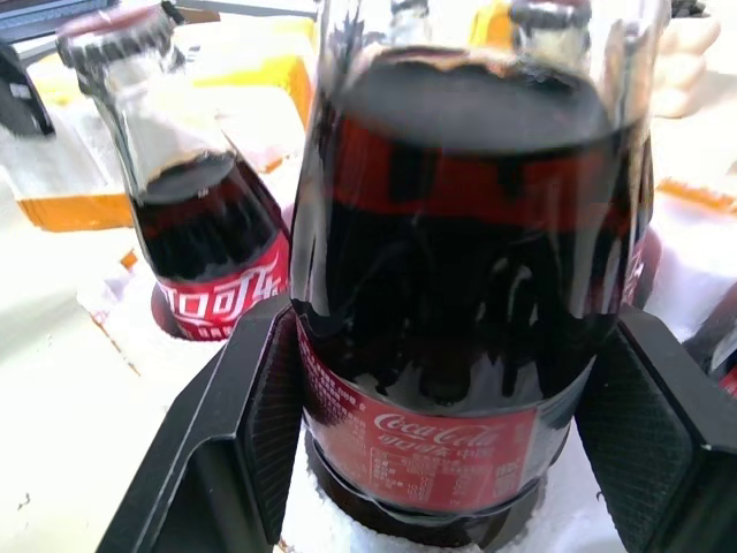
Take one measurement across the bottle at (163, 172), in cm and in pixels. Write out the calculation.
Physical size ≈ 3.5 cm
Edge pixels: (127, 190), (229, 141)
Apparent size = √((229 - 127)² + (190 - 141)²) = 113 px
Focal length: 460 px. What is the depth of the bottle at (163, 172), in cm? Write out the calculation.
Depth = focal length · physical size / apparent size = 460 · 3.5 / 113 = 14.2 cm
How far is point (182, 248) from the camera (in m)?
0.146
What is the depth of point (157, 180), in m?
0.139
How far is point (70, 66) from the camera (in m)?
0.118
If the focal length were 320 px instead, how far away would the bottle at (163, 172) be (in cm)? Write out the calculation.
Depth = focal length · physical size / apparent size = 320 · 3.5 / 113 = 9.9 cm
